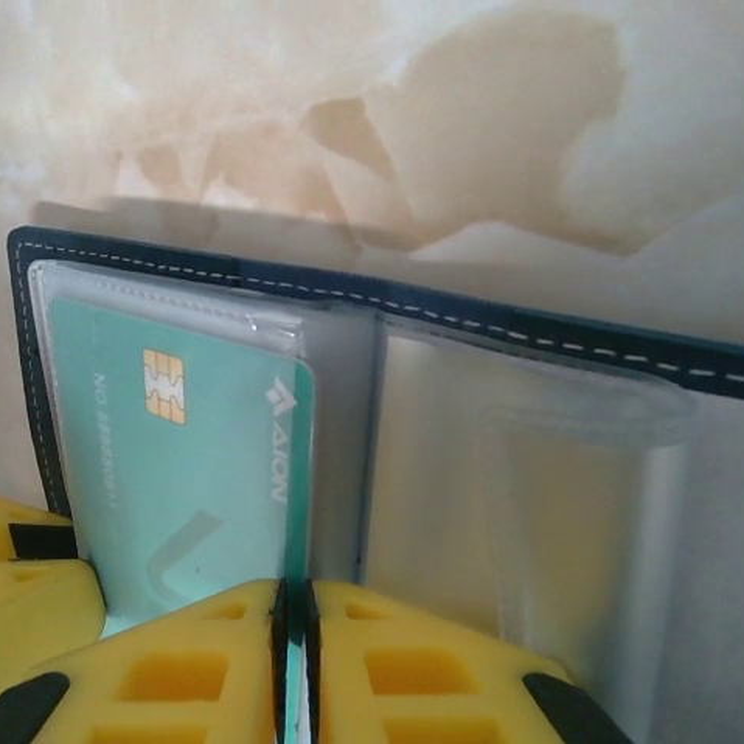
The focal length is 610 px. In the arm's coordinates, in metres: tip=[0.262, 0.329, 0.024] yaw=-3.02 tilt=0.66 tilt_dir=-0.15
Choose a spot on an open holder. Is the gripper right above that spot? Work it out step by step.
Open holder: pixel (263, 275)
Spot straight below the gripper: (342, 569)
Gap right in the picture ≈ -0.015 m
Gap up in the picture ≈ 0.048 m
Picture right, in the arm's axes = (cos(yaw), sin(yaw)) = (cos(-3.02), sin(-3.02)) = (-0.993, -0.121)
Picture up, in the arm's axes = (-sin(yaw), cos(yaw)) = (0.121, -0.993)
Move = gap right * picture right + gap up * picture up = -0.015 * (-0.993, -0.121) + 0.048 * (0.121, -0.993) = (0.021, -0.046) m
New position = tip + move = (0.262, 0.329) + (0.021, -0.046) = (0.283, 0.283) m
Distance to move = sqrt(0.021^2 + (-0.046)^2) = 0.051 m
Lined up (within 0.02 m)? 0.051 >= 0.02, so no
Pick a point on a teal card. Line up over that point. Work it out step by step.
Teal card: pixel (185, 465)
Spot straight below the gripper: (342, 569)
Gap right in the picture ≈ -0.020 m
Gap up in the picture ≈ 0.020 m
Picture right, in the arm's axes = (cos(yaw), sin(yaw)) = (cos(-3.02), sin(-3.02)) = (-0.993, -0.121)
Picture up, in the arm's axes = (-sin(yaw), cos(yaw)) = (0.121, -0.993)
Move = gap right * picture right + gap up * picture up = -0.020 * (-0.993, -0.121) + 0.020 * (0.121, -0.993) = (0.022, -0.017) m
New position = tip + move = (0.262, 0.329) + (0.022, -0.017) = (0.284, 0.312) m
Distance to move = sqrt(0.022^2 + (-0.017)^2) = 0.028 m
Lined up already (within 0.02 m)? 0.028 >= 0.02, so no
